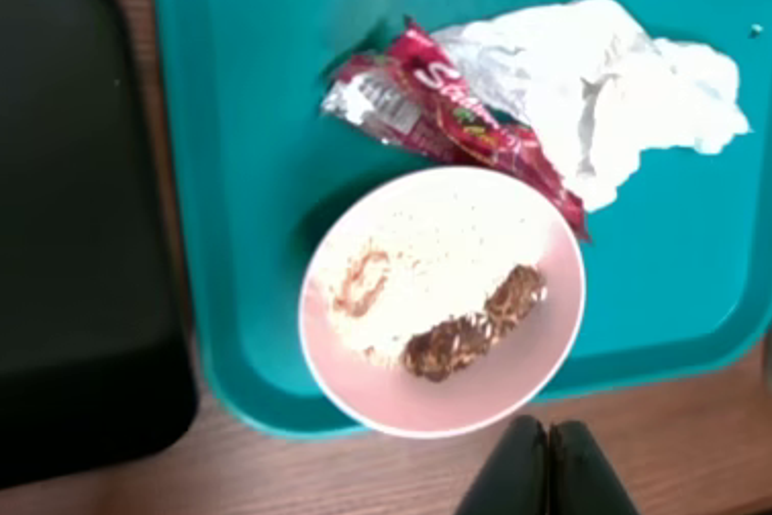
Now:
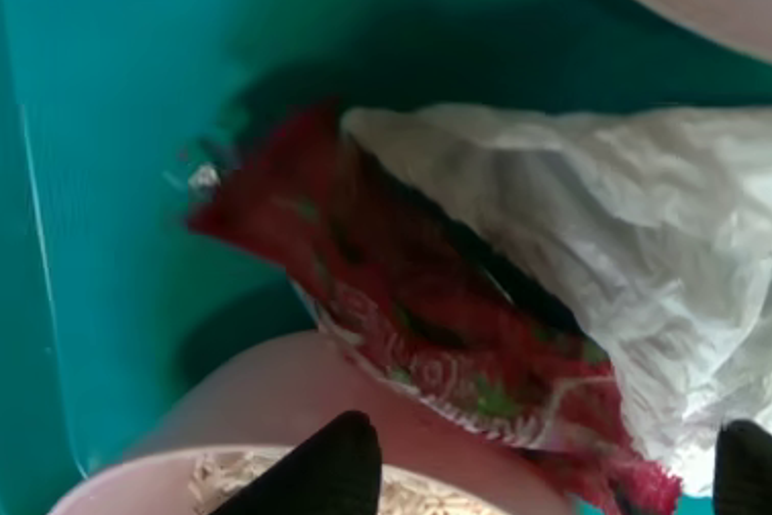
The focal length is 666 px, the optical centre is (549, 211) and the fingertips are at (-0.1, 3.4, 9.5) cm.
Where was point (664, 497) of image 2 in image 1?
[578, 212]
